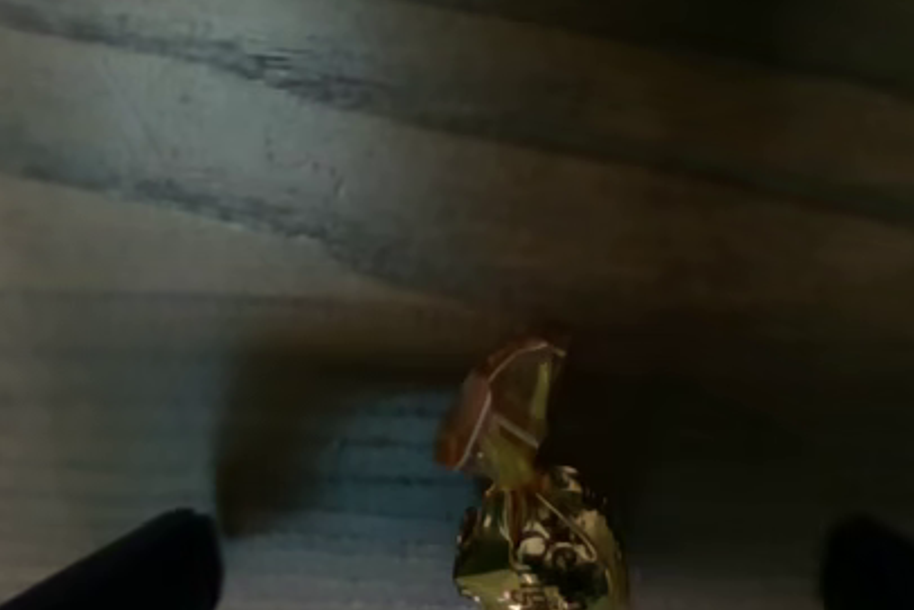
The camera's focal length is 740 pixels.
depth to the gold candy at (536, 541) = 0.087m
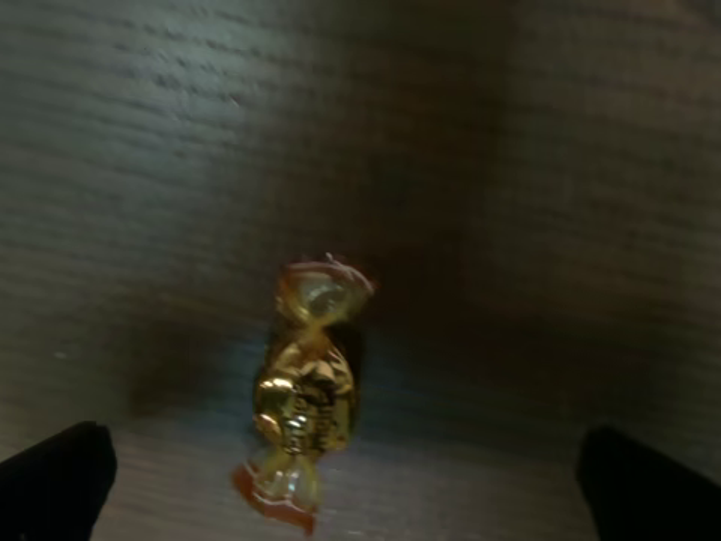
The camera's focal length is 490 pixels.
depth to the gold candy at (304, 394) = 0.091m
